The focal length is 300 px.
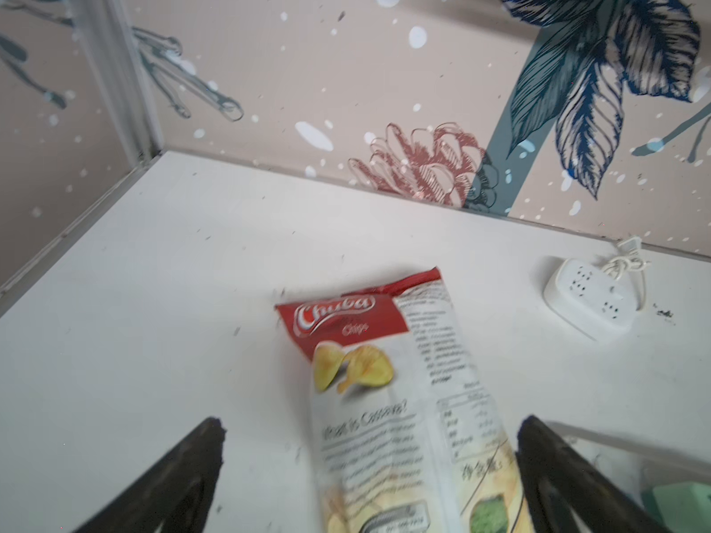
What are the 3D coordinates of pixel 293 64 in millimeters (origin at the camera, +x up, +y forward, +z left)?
(267, 421, 86)

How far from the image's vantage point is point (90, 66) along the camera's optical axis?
0.408m

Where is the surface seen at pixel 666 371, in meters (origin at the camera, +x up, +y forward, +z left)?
(-0.122, 0.355, -0.385)

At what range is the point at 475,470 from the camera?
0.215 metres

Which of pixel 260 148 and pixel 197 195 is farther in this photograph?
pixel 260 148

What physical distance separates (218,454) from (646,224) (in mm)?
747

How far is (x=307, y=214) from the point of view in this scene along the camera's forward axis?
436 millimetres

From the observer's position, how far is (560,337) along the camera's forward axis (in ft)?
1.196

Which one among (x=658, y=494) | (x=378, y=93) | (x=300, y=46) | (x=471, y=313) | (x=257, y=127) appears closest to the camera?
(x=658, y=494)

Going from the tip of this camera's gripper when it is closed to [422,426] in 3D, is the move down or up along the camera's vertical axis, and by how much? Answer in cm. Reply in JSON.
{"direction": "down", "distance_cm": 6.1}

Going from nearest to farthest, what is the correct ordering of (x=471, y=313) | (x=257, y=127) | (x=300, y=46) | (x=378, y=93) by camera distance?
(x=471, y=313) → (x=300, y=46) → (x=378, y=93) → (x=257, y=127)

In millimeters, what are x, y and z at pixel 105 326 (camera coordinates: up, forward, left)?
(-53, 294, 234)

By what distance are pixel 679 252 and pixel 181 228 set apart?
887mm

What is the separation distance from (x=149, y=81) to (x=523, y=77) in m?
0.543

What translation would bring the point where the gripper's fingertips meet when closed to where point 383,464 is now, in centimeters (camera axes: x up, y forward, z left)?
(-8.1, 11.7, -1.7)

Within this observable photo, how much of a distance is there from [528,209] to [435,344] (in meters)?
0.414

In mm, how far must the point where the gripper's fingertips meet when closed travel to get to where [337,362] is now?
137

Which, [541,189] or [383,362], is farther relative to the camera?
[541,189]

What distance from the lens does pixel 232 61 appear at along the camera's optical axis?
0.426m

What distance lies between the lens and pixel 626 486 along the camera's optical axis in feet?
0.790

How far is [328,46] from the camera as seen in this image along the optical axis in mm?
404

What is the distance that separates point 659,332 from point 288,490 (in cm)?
50.3

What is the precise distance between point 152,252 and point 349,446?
30.1 centimetres

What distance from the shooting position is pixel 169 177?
44.1 cm

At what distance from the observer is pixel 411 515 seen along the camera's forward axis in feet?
0.690

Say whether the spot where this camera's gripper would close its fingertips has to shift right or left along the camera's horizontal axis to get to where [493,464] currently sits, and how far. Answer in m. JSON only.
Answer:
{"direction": "right", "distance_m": 0.098}

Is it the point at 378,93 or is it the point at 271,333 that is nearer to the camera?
the point at 271,333
